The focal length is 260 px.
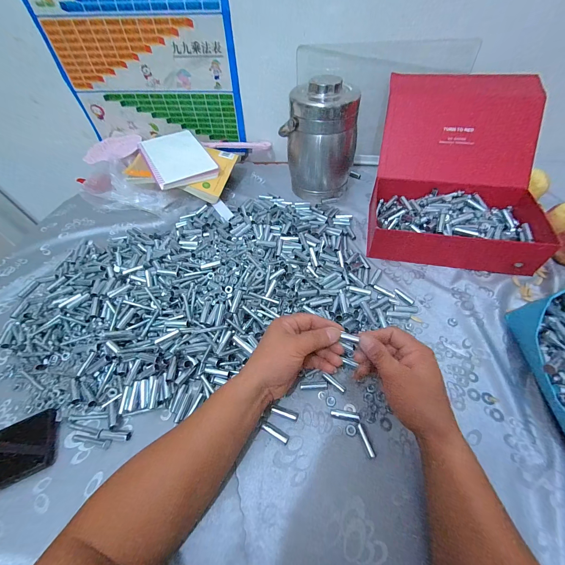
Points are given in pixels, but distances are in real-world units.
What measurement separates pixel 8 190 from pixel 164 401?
124.6cm

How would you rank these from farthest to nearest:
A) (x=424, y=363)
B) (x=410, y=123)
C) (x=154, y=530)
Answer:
(x=410, y=123) → (x=424, y=363) → (x=154, y=530)

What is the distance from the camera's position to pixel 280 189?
709 millimetres

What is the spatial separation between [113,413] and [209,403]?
0.176m

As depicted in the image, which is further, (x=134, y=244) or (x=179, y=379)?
(x=134, y=244)

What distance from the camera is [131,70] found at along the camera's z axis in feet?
2.174

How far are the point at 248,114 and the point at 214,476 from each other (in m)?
0.809

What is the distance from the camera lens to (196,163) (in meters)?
0.645

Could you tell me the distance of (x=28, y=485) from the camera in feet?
1.077

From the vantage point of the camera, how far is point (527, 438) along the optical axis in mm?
330

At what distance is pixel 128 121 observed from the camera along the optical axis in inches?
29.94

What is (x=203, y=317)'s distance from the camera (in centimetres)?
42.7

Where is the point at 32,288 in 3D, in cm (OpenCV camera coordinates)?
(-50.6, 1.2, 52.7)

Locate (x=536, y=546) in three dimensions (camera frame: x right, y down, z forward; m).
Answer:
(0.268, 0.278, 0.275)

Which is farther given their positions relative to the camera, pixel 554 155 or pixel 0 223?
pixel 0 223

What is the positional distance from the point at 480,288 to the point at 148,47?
2.972 feet

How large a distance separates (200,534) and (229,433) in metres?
0.124

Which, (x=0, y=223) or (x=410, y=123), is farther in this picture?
(x=0, y=223)

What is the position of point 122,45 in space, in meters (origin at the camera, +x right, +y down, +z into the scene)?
(-0.387, -0.573, 0.628)

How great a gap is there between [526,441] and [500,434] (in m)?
0.026

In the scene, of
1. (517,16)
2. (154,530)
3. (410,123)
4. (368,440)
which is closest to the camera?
(154,530)

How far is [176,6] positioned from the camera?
568 mm

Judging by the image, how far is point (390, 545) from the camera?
281 millimetres
